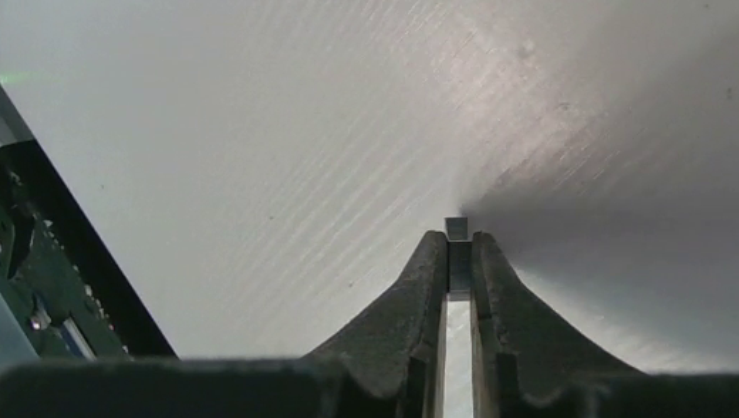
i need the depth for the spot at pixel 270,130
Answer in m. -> ~0.194 meters
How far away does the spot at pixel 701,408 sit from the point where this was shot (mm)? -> ~31 millimeters
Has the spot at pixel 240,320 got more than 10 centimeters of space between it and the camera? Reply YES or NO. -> YES
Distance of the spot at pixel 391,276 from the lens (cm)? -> ~17.8 centimeters
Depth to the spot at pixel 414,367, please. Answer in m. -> ~0.074 meters
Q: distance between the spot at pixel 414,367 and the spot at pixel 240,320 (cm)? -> ~18.3 centimeters
